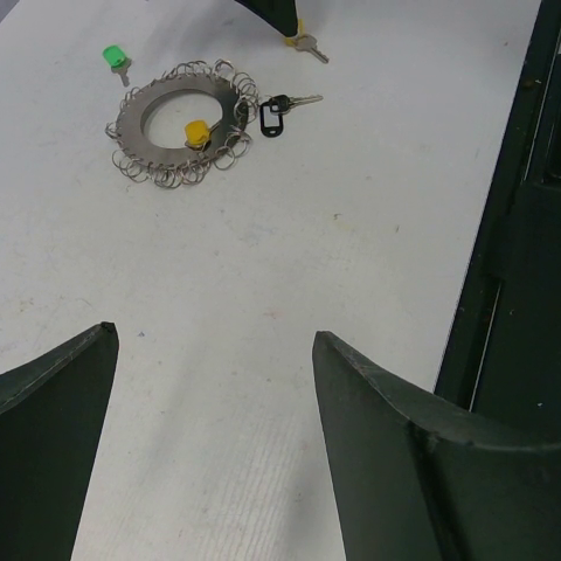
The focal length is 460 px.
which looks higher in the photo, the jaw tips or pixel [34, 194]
Pixel [34, 194].
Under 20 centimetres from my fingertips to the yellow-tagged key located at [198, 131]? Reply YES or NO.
NO.
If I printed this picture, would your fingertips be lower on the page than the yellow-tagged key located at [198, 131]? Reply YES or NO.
YES.
